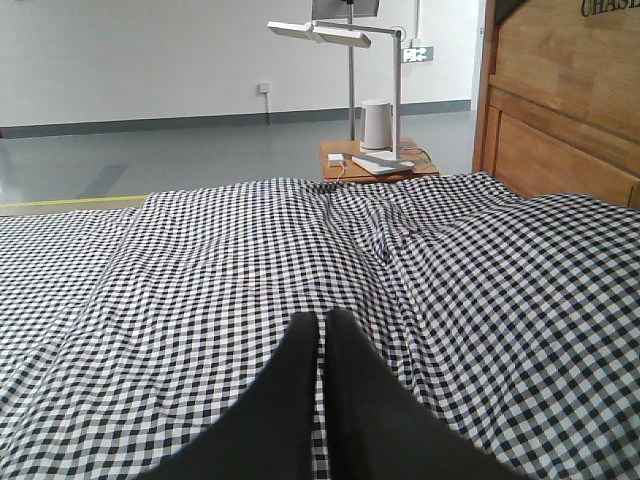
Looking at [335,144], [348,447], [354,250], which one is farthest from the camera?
[335,144]

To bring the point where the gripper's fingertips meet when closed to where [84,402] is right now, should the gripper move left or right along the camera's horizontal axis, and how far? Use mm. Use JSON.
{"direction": "left", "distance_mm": 306}

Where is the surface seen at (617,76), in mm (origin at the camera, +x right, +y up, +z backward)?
(514, 263, -866)

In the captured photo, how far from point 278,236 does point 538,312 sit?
56.3 centimetres

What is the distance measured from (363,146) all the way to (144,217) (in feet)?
3.133

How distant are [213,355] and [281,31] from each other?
1211mm

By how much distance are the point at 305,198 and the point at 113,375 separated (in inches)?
27.25

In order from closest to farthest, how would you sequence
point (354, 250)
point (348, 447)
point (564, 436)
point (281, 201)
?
point (348, 447) → point (564, 436) → point (354, 250) → point (281, 201)

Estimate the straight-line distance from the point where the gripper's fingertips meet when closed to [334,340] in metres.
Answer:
0.022

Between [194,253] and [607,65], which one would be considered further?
[194,253]

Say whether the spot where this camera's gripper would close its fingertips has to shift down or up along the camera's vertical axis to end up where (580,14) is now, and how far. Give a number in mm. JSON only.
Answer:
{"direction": "up", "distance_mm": 436}

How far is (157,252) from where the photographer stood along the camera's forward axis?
3.540 ft

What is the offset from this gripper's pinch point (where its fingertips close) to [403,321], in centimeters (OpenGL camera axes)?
(14.2, -13.1, -73.0)

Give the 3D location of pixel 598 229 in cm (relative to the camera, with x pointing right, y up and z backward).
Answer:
(41.5, -0.3, -74.9)

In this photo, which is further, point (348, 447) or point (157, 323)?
point (157, 323)

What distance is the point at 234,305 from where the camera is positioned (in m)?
0.835

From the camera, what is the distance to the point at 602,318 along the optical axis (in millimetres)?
614

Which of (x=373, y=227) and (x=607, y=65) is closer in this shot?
(x=607, y=65)

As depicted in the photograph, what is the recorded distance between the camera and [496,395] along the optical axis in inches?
25.21

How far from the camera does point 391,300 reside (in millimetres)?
906

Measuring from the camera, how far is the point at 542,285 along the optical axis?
2.288ft

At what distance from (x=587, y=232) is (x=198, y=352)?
0.605 m

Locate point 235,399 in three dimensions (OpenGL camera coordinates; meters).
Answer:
(-0.106, -0.214, -0.620)

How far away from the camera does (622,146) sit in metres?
0.878

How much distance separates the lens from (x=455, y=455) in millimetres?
64

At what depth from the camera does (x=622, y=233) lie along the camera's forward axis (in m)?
0.720

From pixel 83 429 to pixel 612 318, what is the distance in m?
0.660
